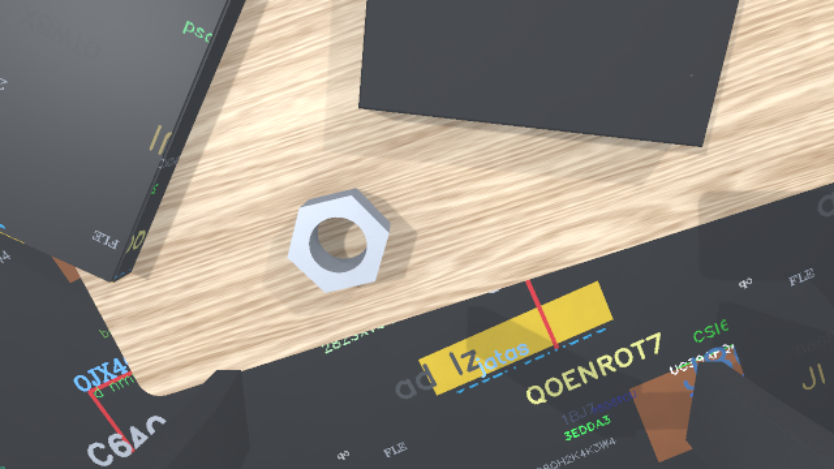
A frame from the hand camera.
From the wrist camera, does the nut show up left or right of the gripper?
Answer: left
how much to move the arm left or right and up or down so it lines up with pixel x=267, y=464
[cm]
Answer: left 8.9, then down 11.3
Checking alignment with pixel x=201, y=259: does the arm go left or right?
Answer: left
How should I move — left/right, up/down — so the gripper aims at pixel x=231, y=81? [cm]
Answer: left 9.0, then up 7.9
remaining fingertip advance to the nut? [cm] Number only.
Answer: 10.2
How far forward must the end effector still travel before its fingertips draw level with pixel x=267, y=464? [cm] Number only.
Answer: 11.3
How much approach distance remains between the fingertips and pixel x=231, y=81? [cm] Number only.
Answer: 11.6
